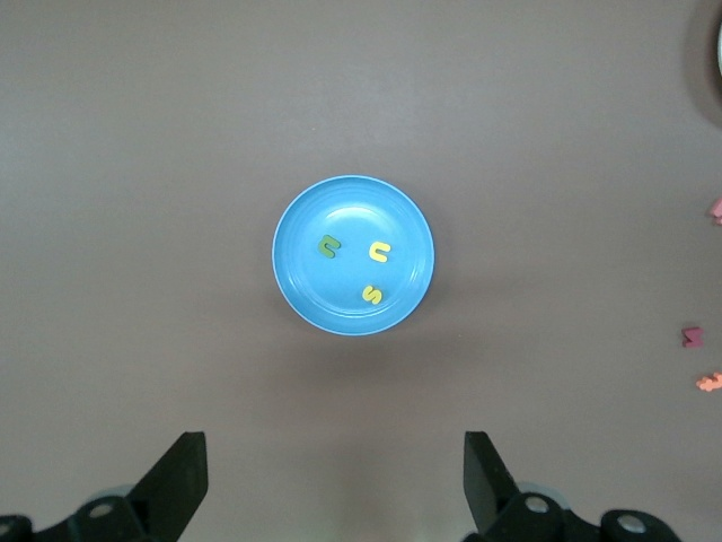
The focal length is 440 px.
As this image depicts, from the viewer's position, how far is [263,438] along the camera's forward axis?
2.010ft

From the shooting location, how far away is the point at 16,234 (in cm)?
57.2

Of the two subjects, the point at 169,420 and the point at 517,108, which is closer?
the point at 517,108

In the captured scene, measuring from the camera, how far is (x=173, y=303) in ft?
1.90

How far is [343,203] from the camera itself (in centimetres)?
53.9

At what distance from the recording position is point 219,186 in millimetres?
548

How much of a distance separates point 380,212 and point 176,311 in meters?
0.30

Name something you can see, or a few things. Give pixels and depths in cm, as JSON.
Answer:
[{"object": "blue plate", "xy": [339, 203], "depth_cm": 53.9}]

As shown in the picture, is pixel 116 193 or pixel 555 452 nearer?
pixel 116 193

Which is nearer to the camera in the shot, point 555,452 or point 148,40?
point 148,40

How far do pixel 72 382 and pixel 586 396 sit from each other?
0.71 meters

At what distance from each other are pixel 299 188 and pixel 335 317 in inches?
6.65

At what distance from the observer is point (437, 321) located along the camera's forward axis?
0.57 meters

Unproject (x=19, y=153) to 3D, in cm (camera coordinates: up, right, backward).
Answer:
(15.6, -43.9, -55.1)

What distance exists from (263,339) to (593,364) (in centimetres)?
43.8

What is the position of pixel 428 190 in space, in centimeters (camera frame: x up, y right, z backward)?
(10.5, 7.8, -53.7)

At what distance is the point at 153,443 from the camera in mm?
622

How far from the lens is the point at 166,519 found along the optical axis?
0.395ft
